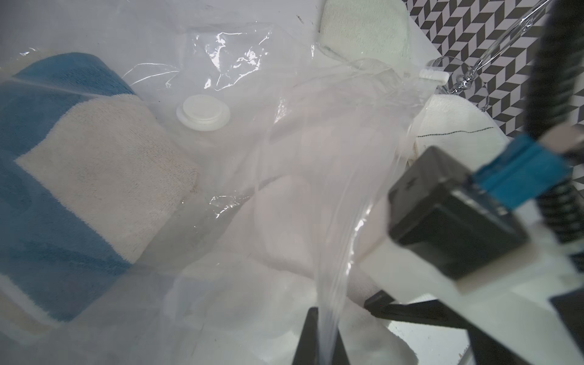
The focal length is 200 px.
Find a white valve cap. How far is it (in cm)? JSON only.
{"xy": [203, 112], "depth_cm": 22.0}
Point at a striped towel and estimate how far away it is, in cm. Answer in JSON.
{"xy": [63, 176], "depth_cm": 13.5}
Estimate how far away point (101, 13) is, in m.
0.243
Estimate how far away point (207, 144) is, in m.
0.222
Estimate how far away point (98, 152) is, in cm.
14.9
